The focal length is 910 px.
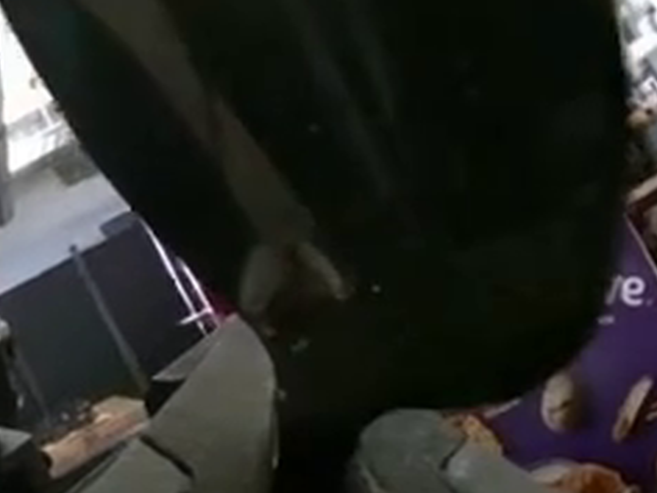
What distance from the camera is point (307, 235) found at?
0.07 metres

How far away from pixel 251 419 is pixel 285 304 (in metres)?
0.01

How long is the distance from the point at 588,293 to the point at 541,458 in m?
0.43

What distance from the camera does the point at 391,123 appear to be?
0.06 metres

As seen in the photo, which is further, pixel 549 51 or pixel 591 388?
pixel 591 388

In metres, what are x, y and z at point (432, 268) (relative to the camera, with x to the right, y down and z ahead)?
(0.007, 0.002, 0.069)

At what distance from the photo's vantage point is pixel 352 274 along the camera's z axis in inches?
2.78

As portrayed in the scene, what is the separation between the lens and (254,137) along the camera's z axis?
0.214 ft

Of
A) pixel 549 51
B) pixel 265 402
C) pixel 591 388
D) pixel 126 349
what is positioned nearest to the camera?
pixel 549 51

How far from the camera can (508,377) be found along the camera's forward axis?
0.07m

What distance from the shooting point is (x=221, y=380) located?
87mm

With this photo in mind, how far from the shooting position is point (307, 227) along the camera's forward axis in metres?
0.07

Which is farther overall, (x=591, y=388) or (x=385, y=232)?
(x=591, y=388)

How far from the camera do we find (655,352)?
0.48 m

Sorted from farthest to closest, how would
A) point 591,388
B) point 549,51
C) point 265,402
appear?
point 591,388 > point 265,402 > point 549,51

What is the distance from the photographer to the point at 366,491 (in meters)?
0.07

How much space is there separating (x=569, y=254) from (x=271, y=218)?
0.071 ft

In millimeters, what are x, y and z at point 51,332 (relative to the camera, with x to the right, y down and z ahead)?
(-1365, 426, 4269)

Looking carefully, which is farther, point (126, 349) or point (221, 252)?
point (126, 349)

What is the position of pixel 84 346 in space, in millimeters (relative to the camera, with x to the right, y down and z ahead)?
(-1195, 490, 4271)

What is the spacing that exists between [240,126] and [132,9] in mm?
11
